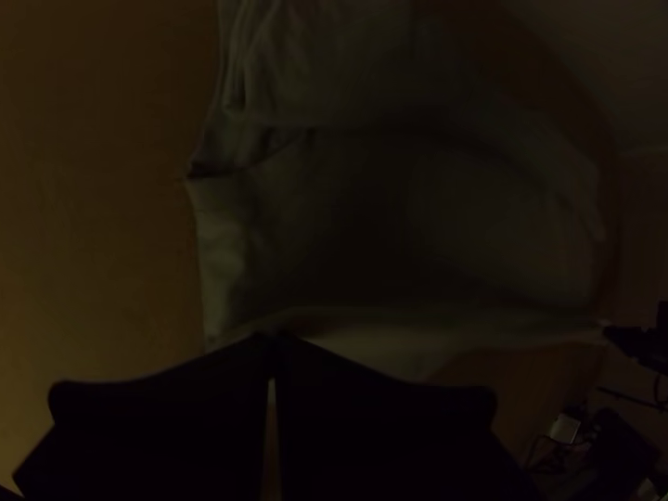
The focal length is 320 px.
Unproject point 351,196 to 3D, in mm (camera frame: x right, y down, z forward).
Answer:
(11, -33, 196)

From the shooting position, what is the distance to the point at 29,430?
0.129 m

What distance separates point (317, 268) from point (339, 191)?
1.89 inches

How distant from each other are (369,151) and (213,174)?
3.87 inches

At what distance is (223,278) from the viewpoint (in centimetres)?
17.3

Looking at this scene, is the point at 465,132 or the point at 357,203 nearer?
the point at 357,203

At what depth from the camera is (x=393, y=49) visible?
0.226 metres

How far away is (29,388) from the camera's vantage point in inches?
5.25

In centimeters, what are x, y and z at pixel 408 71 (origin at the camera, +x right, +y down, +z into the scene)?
(6.8, -14.6, 23.1)

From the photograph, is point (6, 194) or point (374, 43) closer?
point (6, 194)

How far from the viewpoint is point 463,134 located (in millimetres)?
255

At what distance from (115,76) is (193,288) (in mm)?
161

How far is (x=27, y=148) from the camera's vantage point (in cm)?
13.4

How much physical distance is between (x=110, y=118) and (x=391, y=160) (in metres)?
0.190

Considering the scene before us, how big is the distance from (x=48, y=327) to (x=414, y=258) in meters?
0.255

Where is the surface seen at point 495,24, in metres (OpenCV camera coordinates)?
(0.262, -0.328, 0.342)

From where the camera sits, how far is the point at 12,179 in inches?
5.12

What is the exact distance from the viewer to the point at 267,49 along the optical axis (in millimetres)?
191

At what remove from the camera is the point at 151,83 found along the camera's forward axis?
0.171m

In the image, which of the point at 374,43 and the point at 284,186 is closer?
the point at 284,186

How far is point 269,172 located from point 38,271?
0.167m
